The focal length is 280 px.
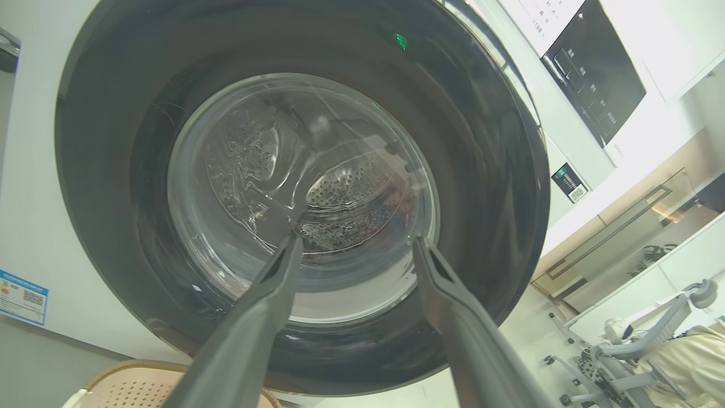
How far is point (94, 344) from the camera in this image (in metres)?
0.368

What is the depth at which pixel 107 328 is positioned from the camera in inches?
13.99

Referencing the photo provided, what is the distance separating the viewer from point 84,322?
1.127 ft

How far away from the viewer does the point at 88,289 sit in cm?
31.7

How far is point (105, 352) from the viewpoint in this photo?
0.380 metres

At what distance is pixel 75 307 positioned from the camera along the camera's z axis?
32.9cm

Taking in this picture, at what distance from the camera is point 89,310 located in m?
0.334
